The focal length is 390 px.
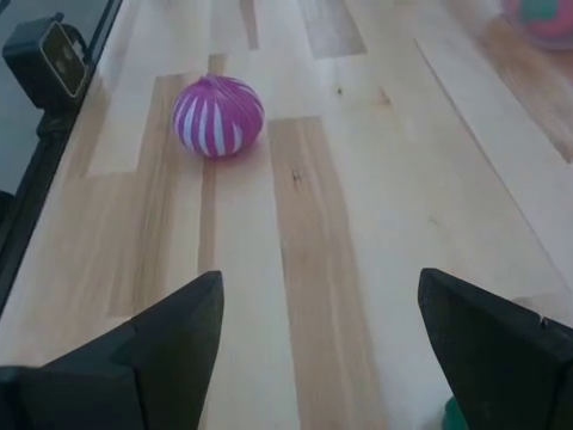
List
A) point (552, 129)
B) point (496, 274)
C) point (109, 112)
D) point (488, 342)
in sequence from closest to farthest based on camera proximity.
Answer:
point (488, 342), point (496, 274), point (552, 129), point (109, 112)

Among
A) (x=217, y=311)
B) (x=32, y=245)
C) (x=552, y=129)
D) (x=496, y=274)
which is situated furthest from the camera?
(x=552, y=129)

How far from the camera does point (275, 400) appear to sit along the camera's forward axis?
0.16 m

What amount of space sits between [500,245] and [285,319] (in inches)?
4.61

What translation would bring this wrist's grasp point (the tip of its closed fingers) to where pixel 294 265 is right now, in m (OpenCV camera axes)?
(-0.006, 0.006, 0.090)

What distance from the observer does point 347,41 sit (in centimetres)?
33.7

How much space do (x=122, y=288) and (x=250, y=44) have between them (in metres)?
0.24

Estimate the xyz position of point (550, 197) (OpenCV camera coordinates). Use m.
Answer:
(0.149, -0.010, 0.218)

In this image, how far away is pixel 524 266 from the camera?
19.1cm

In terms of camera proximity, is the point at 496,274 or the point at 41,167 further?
the point at 41,167

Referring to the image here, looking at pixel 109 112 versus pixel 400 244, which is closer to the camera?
pixel 400 244

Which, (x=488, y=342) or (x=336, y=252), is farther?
(x=336, y=252)

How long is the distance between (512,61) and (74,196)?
0.33 meters

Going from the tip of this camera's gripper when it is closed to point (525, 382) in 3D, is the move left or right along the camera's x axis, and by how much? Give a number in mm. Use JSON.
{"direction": "right", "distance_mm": 30}

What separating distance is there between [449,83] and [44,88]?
0.956ft

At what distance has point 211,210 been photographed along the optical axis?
0.23 m

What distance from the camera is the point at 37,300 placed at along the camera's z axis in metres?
0.20

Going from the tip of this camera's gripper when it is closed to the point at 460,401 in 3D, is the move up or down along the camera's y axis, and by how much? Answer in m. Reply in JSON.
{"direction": "down", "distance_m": 0.022}

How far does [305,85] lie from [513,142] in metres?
0.15

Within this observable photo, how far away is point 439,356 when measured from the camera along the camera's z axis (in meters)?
0.09

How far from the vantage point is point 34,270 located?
206mm

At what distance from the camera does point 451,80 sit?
0.29m

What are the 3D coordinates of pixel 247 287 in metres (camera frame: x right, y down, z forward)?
(-0.019, 0.036, 0.193)

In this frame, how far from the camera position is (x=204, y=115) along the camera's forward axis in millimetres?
223

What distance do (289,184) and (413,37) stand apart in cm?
20.0

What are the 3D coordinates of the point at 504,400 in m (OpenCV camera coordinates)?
(0.040, 0.034, 0.071)

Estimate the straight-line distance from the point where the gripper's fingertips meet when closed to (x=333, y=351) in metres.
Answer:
0.07
